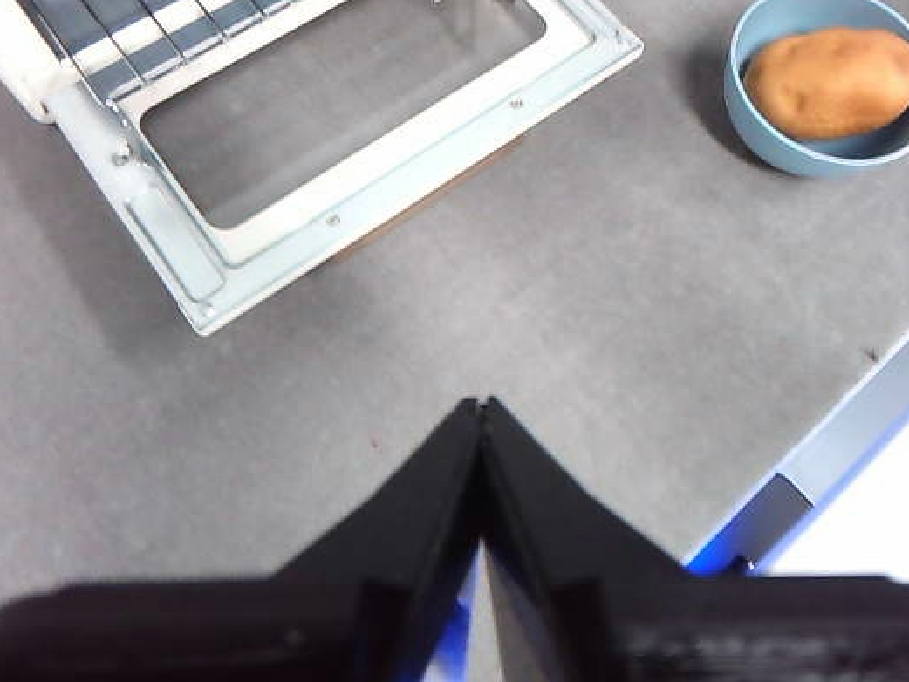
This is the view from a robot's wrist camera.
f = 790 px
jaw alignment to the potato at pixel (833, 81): Right: 20.0 cm / up: 1.0 cm.
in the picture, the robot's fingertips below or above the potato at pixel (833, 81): Below.
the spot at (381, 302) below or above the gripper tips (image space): Above.
